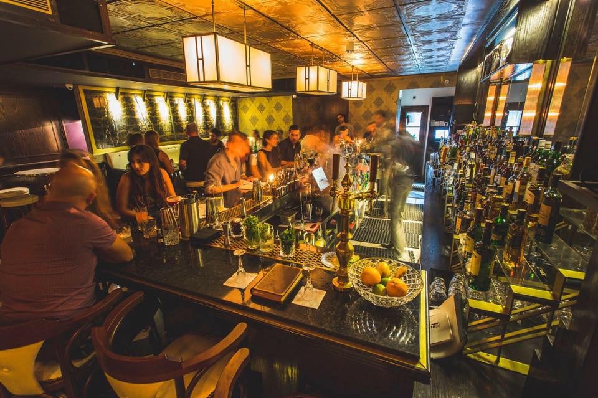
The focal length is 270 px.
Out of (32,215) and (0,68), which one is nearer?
(32,215)

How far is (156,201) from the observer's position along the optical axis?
3.03 meters

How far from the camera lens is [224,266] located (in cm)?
181

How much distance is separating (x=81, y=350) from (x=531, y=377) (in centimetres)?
250

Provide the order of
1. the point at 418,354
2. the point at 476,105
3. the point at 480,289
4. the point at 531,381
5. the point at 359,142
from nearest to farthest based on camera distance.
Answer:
the point at 418,354
the point at 531,381
the point at 480,289
the point at 476,105
the point at 359,142

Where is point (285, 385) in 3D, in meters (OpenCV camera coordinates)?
(-0.09, 1.22, 1.77)

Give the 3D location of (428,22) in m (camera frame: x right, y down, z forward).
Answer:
(1.60, -2.19, 3.35)

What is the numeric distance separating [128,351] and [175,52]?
16.3ft

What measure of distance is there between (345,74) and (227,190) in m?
5.88

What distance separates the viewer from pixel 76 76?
4520 millimetres

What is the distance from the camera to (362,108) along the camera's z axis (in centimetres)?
930

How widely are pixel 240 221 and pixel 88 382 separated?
1.30 metres

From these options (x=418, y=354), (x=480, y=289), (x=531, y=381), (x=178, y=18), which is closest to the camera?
(x=418, y=354)

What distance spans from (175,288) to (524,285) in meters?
1.98

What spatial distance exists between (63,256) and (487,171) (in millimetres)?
3632

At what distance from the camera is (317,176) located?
3773 mm

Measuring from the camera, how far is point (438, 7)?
2877 mm

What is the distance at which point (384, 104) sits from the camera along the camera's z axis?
29.3 ft

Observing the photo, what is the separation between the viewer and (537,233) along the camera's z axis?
173cm

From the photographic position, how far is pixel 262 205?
9.71 ft

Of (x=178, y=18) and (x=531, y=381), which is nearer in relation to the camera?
(x=531, y=381)

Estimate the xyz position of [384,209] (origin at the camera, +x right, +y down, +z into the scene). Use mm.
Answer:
(1944, 242, 6172)

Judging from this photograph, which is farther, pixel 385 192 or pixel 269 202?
pixel 385 192
